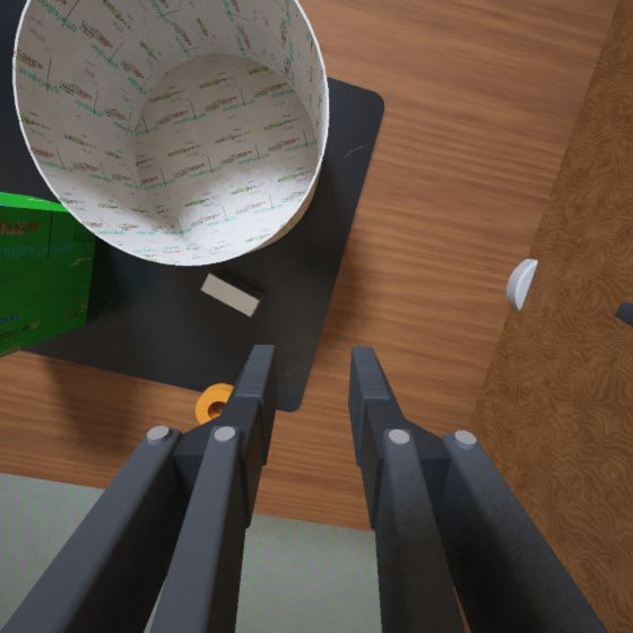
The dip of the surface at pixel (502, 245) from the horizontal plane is 0 degrees.
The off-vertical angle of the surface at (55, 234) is 0 degrees.
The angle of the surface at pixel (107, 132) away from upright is 1 degree.
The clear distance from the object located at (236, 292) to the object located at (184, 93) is 22mm.
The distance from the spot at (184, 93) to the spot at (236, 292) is 228mm.
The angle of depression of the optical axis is 76 degrees.
